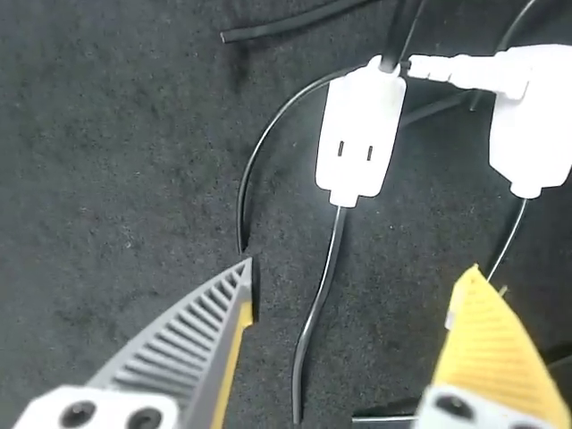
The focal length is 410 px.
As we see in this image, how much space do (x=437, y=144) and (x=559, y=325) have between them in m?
0.107

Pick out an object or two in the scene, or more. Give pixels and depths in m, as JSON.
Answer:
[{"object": "white socket", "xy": [357, 134], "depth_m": 0.164}]

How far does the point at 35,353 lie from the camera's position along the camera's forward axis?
24.2 centimetres

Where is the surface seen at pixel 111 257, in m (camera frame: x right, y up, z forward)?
(-0.089, -0.026, 0.219)

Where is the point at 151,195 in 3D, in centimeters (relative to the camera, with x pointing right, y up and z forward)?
(-6.4, 0.7, 20.7)

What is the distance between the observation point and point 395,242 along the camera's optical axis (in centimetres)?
19.6

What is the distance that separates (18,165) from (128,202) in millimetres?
62

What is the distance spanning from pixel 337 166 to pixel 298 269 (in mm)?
61

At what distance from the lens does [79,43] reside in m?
0.194

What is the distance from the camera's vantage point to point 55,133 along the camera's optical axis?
0.206 m

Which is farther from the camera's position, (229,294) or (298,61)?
(298,61)

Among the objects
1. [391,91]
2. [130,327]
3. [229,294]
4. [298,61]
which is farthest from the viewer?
[130,327]

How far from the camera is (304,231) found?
0.201 metres

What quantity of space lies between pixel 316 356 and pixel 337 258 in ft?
0.185

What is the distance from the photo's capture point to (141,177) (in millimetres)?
206

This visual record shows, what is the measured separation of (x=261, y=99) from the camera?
7.40 inches

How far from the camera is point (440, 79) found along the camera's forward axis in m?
0.151

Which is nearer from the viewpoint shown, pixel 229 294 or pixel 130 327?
pixel 229 294
